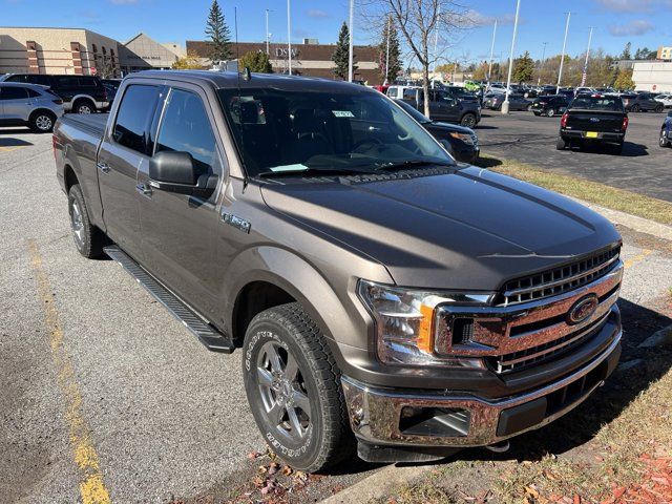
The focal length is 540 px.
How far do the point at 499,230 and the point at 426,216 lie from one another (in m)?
0.34

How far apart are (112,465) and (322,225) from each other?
67.4 inches

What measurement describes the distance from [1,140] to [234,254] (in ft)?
61.0

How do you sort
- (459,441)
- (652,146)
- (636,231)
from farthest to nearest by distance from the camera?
(652,146)
(636,231)
(459,441)

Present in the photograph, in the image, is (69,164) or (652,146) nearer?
(69,164)

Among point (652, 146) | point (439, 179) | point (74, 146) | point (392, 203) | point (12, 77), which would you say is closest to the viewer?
point (392, 203)

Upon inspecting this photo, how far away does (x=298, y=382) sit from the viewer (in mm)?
2672

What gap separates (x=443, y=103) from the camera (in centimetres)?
2459

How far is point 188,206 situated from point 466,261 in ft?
6.06

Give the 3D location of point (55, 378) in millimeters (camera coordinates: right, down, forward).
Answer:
(-1903, 857, 3654)

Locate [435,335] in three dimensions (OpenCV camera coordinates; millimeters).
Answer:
(401, 337, 2178)

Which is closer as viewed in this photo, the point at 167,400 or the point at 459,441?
the point at 459,441

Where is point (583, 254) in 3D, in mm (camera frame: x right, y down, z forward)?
(1139, 12, 2484)

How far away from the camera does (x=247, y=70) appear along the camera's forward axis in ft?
12.4

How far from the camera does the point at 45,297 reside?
4.98m

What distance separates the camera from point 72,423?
10.4 feet

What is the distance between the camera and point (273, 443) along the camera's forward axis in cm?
286

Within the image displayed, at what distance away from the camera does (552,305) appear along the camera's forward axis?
2.36 metres

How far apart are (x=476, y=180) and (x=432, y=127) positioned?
8.79m

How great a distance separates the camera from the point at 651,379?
3.58 m

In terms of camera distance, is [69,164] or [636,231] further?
[636,231]

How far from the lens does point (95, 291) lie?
16.8ft

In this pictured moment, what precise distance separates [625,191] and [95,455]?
1063cm
